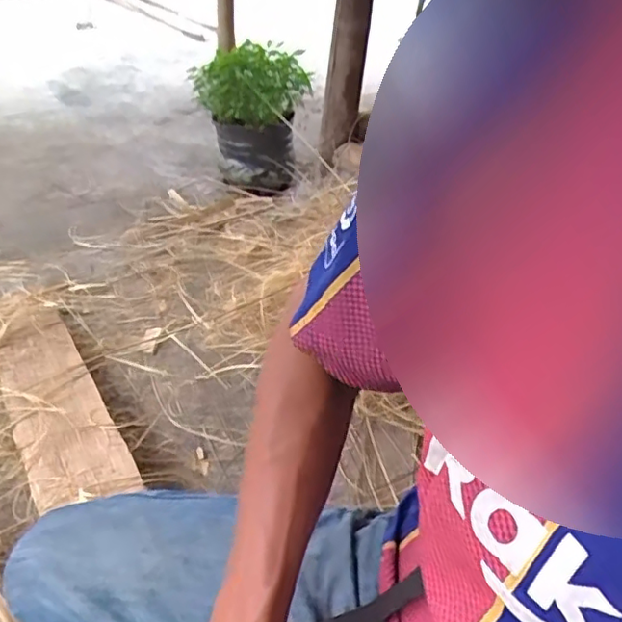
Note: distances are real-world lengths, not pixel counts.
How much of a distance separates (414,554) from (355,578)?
0.217ft

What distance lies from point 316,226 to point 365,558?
2.914 feet

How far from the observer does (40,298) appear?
115.0cm

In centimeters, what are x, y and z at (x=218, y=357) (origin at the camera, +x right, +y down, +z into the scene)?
(-16.8, 8.5, 108.4)

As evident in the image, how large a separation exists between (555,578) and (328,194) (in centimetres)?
106.1

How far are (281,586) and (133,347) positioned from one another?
79.8 cm

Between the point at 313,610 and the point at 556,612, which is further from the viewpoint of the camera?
the point at 313,610

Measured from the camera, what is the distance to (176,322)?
116.7 centimetres

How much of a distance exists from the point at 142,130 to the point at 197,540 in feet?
6.078

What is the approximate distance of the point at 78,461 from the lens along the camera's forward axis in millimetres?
770

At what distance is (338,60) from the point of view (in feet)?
4.691

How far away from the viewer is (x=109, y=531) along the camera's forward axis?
523 millimetres

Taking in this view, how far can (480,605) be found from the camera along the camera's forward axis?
0.308 meters

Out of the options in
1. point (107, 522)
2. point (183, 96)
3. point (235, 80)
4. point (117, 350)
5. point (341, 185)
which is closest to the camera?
point (107, 522)

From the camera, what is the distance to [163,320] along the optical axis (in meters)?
1.183

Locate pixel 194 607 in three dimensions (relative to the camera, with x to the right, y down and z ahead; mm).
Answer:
(-94, 239, 482)

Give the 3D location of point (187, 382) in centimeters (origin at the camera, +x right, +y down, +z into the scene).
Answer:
(-21.3, 12.4, 103.0)

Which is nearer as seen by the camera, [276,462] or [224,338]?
[276,462]

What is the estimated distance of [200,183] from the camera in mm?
1858

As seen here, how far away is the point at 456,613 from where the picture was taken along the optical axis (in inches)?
12.71

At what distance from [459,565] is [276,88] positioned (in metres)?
1.496

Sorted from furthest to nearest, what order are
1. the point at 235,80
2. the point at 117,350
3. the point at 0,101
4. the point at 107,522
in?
the point at 0,101
the point at 235,80
the point at 117,350
the point at 107,522

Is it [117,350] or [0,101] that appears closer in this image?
[117,350]
